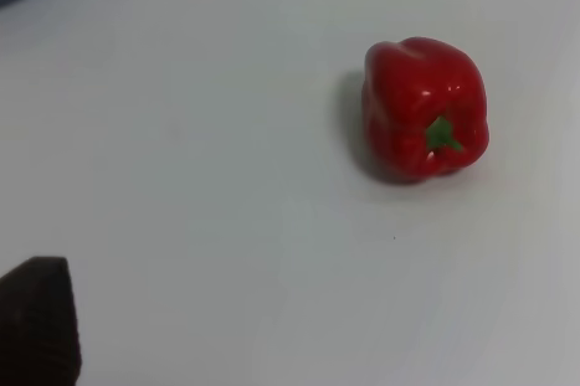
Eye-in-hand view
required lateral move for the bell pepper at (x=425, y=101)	Right
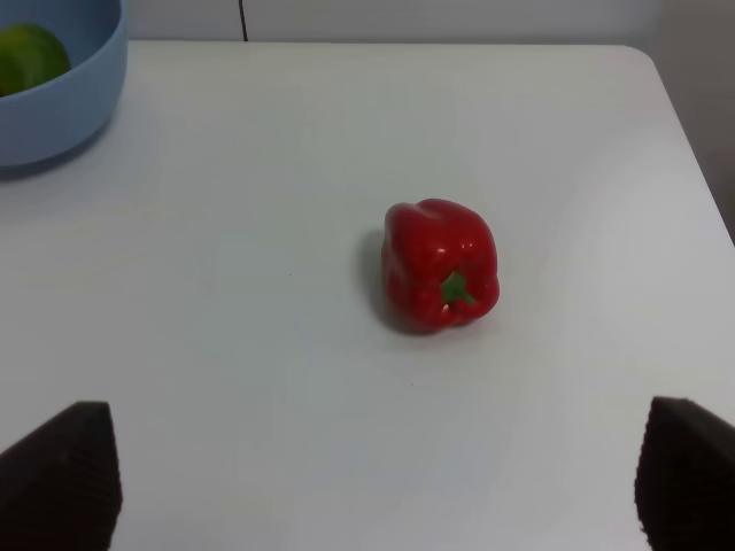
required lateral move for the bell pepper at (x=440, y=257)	Right
